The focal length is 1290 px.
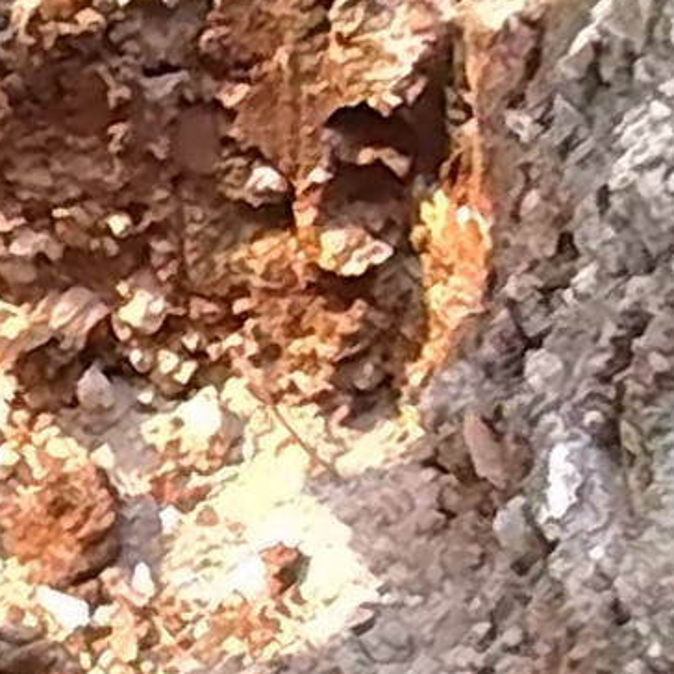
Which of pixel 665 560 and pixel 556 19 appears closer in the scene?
pixel 665 560

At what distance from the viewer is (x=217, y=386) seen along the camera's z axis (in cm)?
81.4

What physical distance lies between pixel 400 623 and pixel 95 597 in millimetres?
177

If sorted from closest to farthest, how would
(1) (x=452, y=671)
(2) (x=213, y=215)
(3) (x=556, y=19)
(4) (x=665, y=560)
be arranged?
(4) (x=665, y=560) < (3) (x=556, y=19) < (1) (x=452, y=671) < (2) (x=213, y=215)

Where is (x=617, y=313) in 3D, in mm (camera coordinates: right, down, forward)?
(89, -7, 421)

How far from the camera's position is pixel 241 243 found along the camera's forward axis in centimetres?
77.6

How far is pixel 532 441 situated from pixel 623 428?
0.073 meters

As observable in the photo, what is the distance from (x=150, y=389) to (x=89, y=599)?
15.0 cm

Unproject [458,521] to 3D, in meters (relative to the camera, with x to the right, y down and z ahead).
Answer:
(0.070, 0.107, 0.743)

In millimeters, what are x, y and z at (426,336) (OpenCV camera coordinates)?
(54, 0, 782)

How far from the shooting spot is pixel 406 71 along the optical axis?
690mm

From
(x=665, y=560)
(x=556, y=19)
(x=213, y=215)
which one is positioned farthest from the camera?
(x=213, y=215)

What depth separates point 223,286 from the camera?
79.1cm

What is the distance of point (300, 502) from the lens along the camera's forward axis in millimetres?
787

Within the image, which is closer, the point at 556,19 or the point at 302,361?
the point at 556,19

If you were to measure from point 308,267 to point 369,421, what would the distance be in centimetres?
11.2

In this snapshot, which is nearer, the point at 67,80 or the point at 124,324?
the point at 67,80

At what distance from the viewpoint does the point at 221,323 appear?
803 mm

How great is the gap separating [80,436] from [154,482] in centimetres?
6.0

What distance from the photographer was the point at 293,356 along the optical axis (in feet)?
2.624

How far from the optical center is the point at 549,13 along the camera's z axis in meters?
0.604

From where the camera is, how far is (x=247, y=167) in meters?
0.748

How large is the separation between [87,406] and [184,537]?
10.7 centimetres
